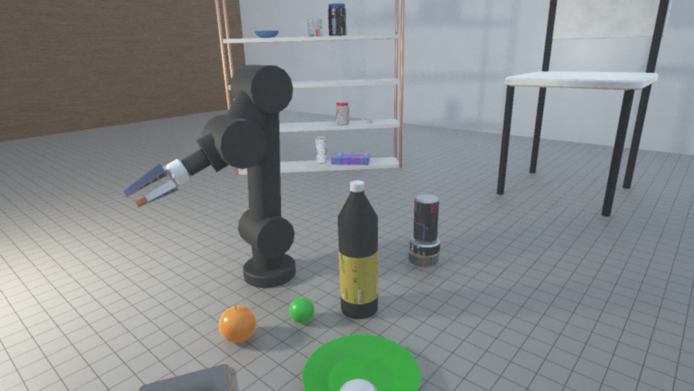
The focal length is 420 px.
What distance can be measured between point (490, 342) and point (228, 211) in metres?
1.088

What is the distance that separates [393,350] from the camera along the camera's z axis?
2.728 ft

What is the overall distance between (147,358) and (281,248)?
38.1cm

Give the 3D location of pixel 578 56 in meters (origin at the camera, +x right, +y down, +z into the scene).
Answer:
(1.341, -0.806, 2.435)

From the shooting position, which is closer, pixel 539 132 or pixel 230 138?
pixel 230 138

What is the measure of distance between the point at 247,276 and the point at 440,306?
494 millimetres

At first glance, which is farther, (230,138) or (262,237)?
(262,237)

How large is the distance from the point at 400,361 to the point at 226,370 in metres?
0.333

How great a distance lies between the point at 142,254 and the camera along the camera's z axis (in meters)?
1.287

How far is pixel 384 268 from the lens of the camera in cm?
117.0

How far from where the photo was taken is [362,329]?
36.18 inches

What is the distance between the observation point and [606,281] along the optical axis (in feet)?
3.529

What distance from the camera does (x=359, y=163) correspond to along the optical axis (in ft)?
7.002

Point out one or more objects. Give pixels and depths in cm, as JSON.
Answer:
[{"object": "bottle", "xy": [358, 254], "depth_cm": 89.9}, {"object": "ball", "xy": [301, 309], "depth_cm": 91.7}, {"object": "can", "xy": [426, 218], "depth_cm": 112.4}]

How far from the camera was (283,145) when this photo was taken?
8.852 ft

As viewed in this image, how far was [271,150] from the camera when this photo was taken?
1.013 m

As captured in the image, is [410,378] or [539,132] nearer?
[410,378]

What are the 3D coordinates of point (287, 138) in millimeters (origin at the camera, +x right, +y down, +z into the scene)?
(-410, -394, 2905)
